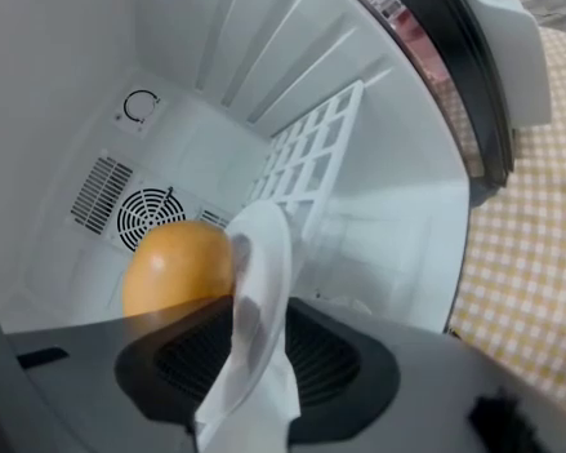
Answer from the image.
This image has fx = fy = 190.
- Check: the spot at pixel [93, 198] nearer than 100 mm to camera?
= No
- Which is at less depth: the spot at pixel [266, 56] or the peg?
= Not in the image
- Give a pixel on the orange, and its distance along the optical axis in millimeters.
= [172, 267], 94 mm
